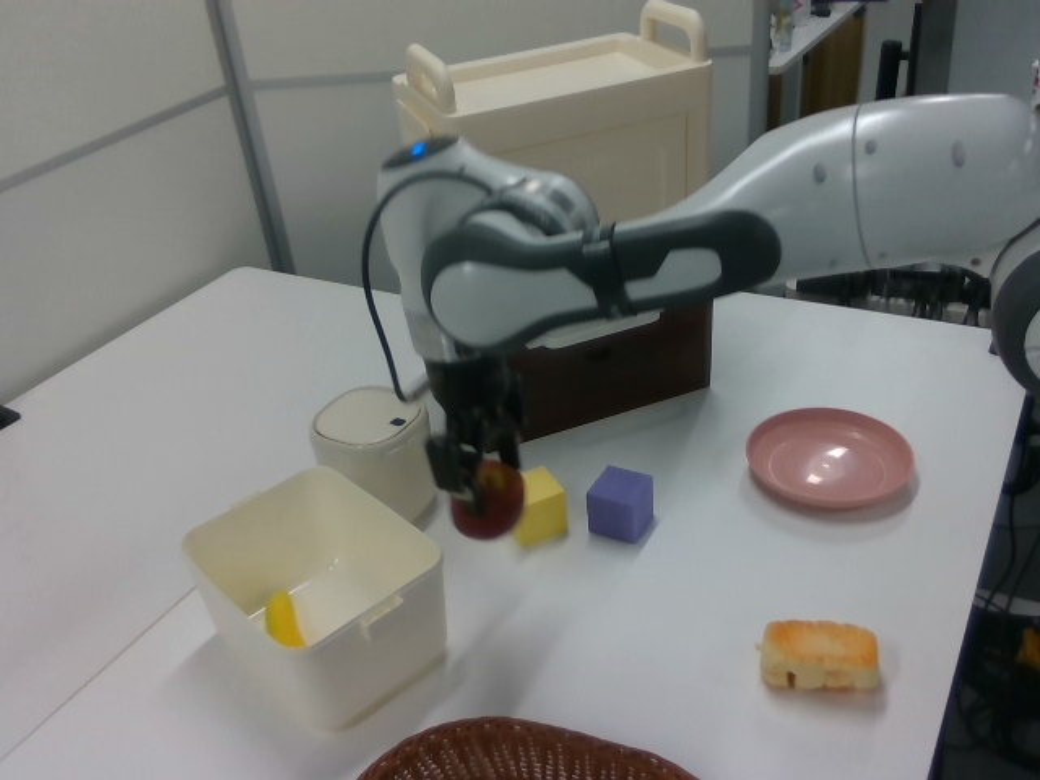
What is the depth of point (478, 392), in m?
0.878
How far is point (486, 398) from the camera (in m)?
0.885
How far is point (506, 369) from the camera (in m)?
0.897
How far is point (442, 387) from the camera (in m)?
0.882
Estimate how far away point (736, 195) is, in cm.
64.4
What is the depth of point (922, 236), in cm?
62.6
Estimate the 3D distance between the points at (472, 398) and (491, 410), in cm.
5.5
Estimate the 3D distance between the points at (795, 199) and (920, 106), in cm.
9.4
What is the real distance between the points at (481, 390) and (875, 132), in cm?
39.7
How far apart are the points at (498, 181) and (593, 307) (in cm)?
15.3
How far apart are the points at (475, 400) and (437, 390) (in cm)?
3.5
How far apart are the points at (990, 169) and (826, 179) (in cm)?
9.5
